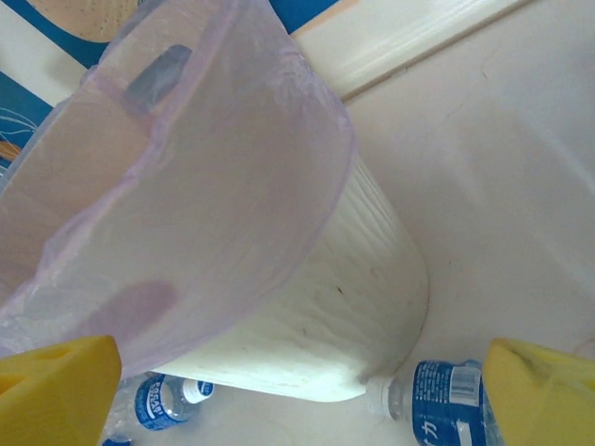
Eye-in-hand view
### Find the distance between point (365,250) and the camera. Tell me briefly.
Roughly 24.9 centimeters from the viewpoint.

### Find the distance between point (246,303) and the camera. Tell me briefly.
Roughly 17.8 centimeters from the viewpoint.

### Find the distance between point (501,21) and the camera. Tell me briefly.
Roughly 48.2 centimeters from the viewpoint.

